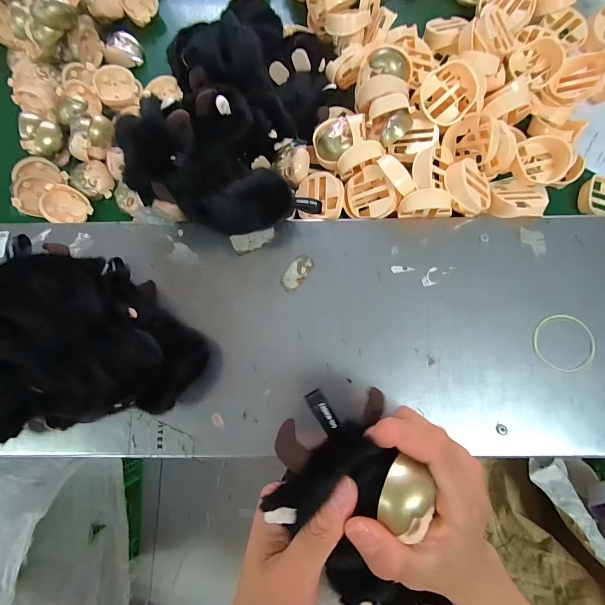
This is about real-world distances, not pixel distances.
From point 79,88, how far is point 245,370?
406 mm

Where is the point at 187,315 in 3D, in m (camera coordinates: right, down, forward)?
(-0.119, 0.013, 0.336)

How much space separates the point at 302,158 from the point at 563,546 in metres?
0.72

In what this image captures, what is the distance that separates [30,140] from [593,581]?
0.96m

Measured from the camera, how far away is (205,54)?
1.147 feet

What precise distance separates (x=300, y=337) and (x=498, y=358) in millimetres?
193

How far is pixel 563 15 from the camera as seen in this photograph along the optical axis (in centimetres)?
41.4

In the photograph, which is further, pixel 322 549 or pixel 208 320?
pixel 208 320

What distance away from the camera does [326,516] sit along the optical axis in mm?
177

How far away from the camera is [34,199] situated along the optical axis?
0.37 m

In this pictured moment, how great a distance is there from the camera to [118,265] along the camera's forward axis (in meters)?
0.34

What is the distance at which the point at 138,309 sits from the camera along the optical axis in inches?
11.06

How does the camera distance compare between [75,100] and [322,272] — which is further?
[75,100]

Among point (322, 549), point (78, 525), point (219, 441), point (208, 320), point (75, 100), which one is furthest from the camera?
point (78, 525)

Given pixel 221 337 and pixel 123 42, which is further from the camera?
pixel 123 42

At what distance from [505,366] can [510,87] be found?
1.010ft

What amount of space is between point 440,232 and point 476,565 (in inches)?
11.25

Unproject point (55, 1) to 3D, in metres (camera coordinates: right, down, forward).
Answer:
(-0.285, -0.348, 0.375)

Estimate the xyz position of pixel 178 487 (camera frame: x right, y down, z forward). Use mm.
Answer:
(-354, 527, 924)

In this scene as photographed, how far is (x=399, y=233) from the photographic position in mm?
349

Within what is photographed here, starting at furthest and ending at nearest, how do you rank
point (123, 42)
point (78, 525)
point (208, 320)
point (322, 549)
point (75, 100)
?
point (78, 525), point (123, 42), point (75, 100), point (208, 320), point (322, 549)

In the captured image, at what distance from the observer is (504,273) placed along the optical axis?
1.094 feet

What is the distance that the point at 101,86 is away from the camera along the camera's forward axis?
39.8 centimetres
